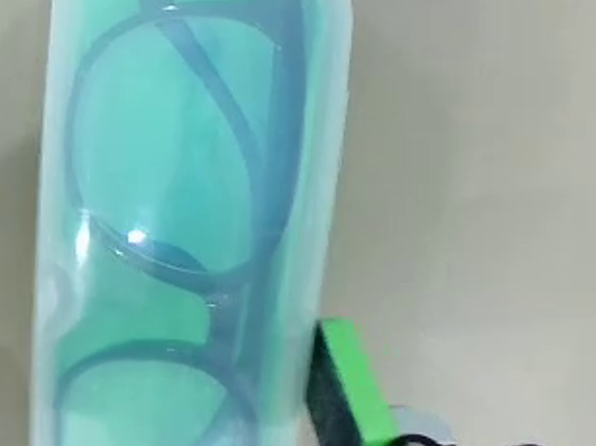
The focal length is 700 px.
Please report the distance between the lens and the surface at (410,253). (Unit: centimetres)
About 17.7 cm.

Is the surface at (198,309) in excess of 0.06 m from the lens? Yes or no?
yes

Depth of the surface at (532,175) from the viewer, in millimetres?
Roughly 180 mm from the viewpoint.

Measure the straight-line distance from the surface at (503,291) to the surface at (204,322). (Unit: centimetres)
9.0 cm

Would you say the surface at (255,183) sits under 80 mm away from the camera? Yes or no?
no

